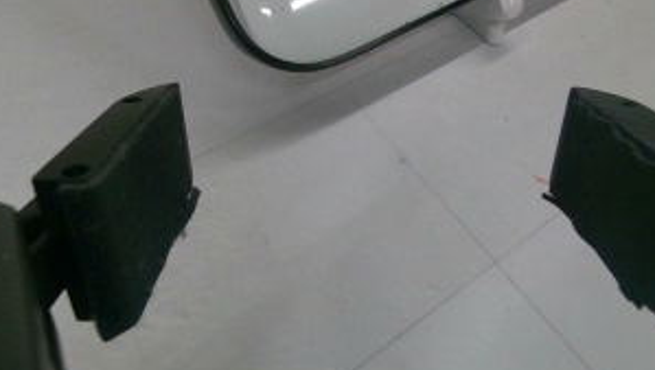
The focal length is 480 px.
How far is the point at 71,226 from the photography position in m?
0.072

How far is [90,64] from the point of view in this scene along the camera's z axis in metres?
0.200

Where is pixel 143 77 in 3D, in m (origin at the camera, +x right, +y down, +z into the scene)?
(-0.076, -0.045, 0.198)

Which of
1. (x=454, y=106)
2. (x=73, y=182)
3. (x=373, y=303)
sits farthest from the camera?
(x=454, y=106)

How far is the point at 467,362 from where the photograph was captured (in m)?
0.148

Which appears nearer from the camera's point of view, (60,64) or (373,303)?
(373,303)

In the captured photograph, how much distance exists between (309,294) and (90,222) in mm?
95

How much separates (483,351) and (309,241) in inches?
2.58

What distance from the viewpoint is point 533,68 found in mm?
210

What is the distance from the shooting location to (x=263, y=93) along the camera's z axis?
196 millimetres

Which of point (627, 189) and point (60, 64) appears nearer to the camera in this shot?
point (627, 189)

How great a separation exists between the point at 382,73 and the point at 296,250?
88 millimetres

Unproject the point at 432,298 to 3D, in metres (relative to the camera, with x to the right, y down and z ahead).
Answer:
(0.035, 0.037, 0.158)

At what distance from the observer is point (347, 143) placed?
185 mm

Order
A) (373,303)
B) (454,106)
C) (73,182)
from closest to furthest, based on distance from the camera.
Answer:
1. (73,182)
2. (373,303)
3. (454,106)

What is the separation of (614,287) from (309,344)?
0.349 feet

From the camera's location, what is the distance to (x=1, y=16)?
210 millimetres

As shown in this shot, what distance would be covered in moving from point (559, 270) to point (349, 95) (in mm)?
104

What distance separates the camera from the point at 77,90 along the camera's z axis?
0.192 meters

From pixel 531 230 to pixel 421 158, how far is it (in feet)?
0.157

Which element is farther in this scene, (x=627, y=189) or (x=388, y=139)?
(x=388, y=139)

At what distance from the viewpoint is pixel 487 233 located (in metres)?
0.170

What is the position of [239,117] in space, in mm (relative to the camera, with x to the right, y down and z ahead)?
(-35, -27, 189)
